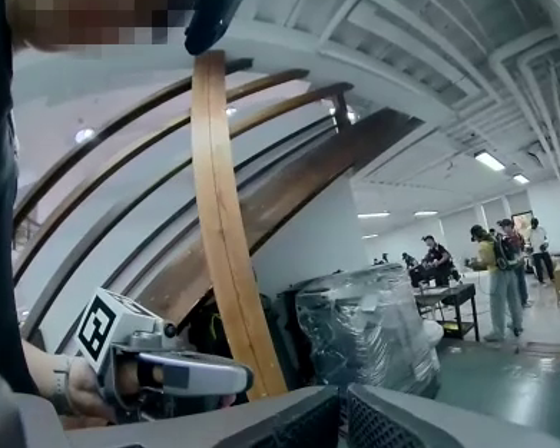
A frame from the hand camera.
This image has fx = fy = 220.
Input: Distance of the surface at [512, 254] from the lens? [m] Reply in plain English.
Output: Looks like 1.7 meters.
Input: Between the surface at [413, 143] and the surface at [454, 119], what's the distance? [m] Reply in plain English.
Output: I'd say 0.6 meters.
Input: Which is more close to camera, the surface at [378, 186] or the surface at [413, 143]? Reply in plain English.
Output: The surface at [413, 143] is closer.
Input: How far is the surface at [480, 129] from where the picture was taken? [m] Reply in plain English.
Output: Roughly 1.9 meters.
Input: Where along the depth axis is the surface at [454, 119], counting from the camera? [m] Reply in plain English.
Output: It's 1.7 meters away.
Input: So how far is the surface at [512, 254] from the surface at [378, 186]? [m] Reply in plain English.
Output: It's about 2.5 meters.
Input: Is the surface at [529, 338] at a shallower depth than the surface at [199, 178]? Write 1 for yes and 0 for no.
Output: 0
